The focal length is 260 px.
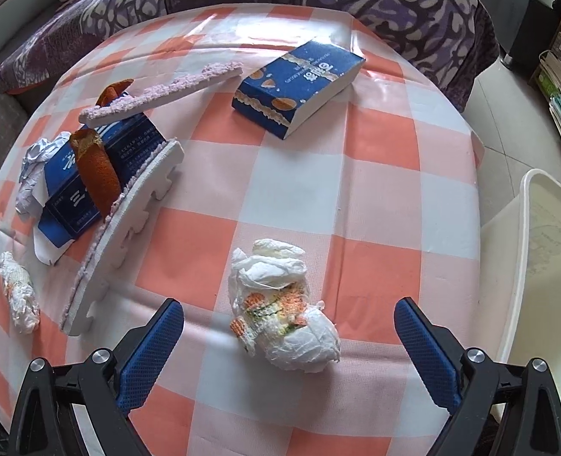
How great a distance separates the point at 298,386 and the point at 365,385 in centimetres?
3.6

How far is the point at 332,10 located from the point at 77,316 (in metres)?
0.441

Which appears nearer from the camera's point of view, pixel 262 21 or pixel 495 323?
pixel 495 323

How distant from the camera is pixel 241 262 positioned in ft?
0.394

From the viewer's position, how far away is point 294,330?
99mm

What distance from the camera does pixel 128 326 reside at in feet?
0.447

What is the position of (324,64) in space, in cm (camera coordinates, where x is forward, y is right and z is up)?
(17.7, 3.3, 12.9)

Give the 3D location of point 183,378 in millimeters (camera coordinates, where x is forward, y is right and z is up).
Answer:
(123, -55, -85)

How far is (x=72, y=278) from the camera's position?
5.94 inches

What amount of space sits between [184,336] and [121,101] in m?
0.163

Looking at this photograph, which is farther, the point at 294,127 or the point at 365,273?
the point at 294,127

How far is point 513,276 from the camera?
0.128 meters

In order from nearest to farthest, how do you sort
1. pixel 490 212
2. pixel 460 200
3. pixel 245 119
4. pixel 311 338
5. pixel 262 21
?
pixel 311 338
pixel 460 200
pixel 245 119
pixel 262 21
pixel 490 212

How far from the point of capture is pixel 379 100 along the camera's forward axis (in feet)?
0.614

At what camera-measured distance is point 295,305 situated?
10.7 cm

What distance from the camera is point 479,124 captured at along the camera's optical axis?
49.4cm

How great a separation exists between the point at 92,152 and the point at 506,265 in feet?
1.001

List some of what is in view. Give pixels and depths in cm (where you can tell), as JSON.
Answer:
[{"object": "white bin", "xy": [553, 291]}, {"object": "soft crumpled tissue wad", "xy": [282, 316], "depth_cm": 10.3}]
